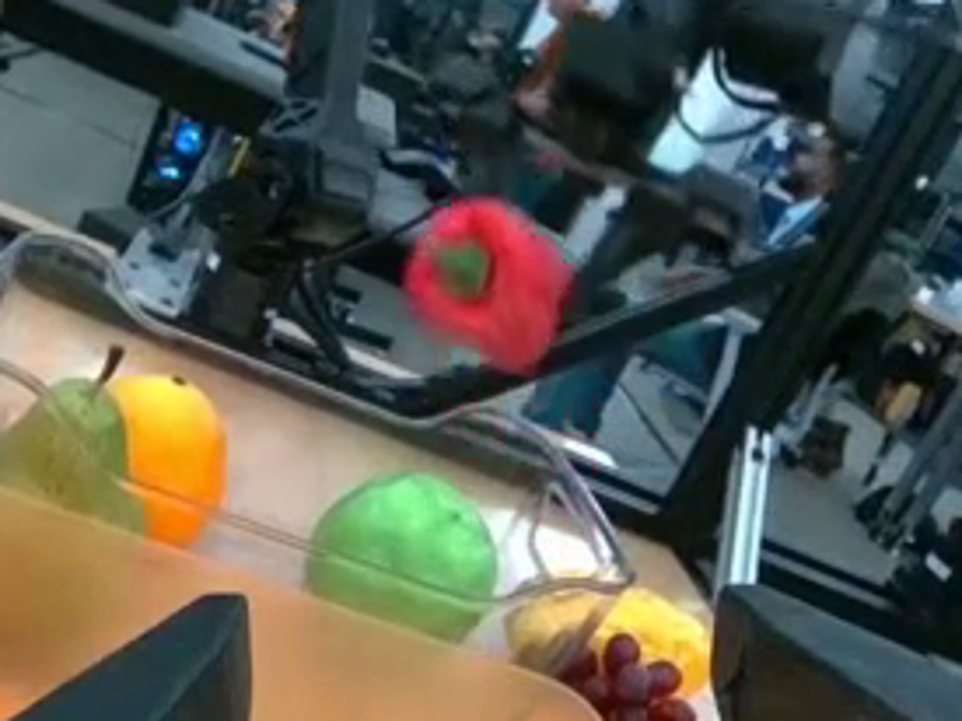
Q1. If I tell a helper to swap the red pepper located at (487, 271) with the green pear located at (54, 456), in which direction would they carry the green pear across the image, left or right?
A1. right

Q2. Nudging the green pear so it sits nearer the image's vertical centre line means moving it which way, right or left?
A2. right

